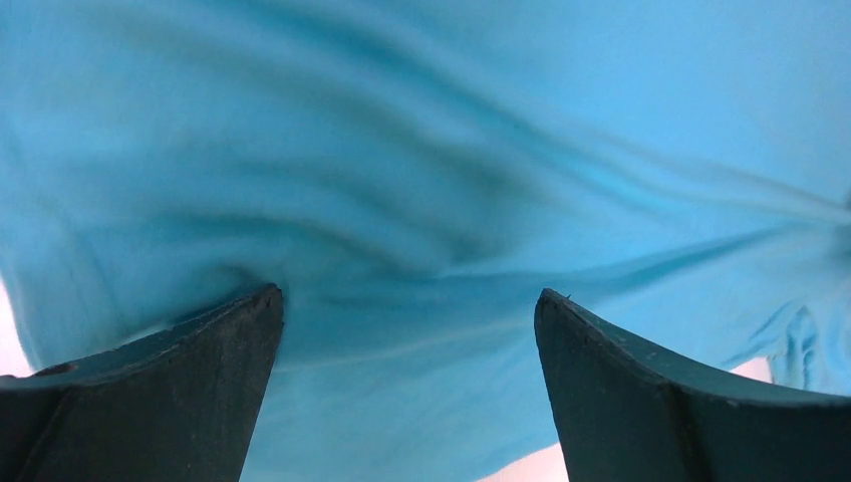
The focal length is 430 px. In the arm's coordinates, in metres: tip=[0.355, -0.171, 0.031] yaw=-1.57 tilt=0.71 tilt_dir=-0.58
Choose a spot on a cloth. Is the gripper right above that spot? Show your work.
Cloth: at (417, 160)
Going straight down, the gripper lands at: (389, 277)
Offset right in the image ≈ 0.010 m
Offset up in the image ≈ 0.043 m
Image right, in the arm's axes = (cos(yaw), sin(yaw)) = (cos(-1.57), sin(-1.57)) = (0.001, -1.000)
Image up, in the arm's axes = (-sin(yaw), cos(yaw)) = (1.000, 0.001)
Move = offset right * image right + offset up * image up = 0.010 * (0.001, -1.000) + 0.043 * (1.000, 0.001) = (0.043, -0.010) m
New position = tip + move = (0.355, -0.171) + (0.043, -0.010) = (0.398, -0.181) m
Distance to move = sqrt(0.043^2 + (-0.010)^2) = 0.044 m
Lined up (within 0.02 m)? 0.044 >= 0.02, so no
